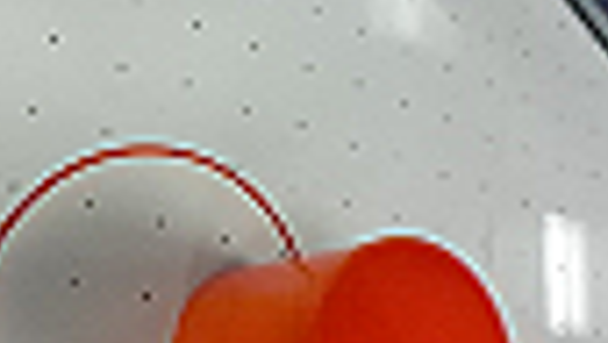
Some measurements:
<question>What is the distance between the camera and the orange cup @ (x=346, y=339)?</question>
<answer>161 mm.</answer>
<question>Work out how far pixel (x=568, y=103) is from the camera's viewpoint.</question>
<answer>362 mm.</answer>
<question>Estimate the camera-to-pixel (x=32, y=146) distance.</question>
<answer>198 mm.</answer>
